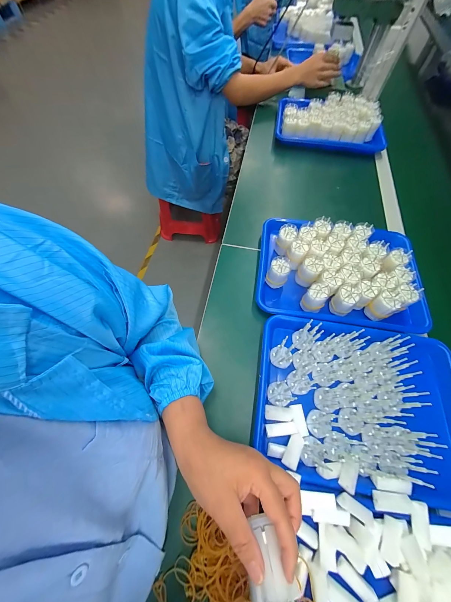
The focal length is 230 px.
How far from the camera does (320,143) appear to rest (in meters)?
0.706

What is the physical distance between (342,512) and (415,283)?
0.388 metres

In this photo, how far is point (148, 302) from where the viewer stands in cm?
30.5

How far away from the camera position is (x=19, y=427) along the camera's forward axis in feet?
0.507

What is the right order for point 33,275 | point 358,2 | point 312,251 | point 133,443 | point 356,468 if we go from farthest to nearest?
point 358,2
point 312,251
point 356,468
point 133,443
point 33,275

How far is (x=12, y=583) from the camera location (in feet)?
0.500

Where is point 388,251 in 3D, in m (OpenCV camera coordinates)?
(0.330, -0.100, 0.459)

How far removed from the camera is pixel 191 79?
766 millimetres

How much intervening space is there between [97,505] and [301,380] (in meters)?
0.307

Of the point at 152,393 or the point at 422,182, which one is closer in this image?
the point at 152,393

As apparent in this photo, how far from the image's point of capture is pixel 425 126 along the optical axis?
1.089 m

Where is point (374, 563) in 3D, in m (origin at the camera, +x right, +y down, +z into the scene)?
(0.189, 0.332, 0.288)

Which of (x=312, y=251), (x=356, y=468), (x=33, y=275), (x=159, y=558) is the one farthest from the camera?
(x=312, y=251)

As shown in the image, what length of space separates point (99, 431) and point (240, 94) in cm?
105.5

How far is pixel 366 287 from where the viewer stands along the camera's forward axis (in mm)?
420

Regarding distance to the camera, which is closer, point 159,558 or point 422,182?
point 159,558

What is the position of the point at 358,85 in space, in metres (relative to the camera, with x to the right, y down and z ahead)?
(0.499, -0.809, 0.853)

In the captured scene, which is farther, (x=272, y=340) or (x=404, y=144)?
(x=404, y=144)

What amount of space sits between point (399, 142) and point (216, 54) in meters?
1.043

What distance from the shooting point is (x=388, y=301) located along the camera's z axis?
40.9 centimetres

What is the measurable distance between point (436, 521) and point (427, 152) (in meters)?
1.498

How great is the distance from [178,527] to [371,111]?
1.123m

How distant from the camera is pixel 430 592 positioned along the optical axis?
0.267 meters
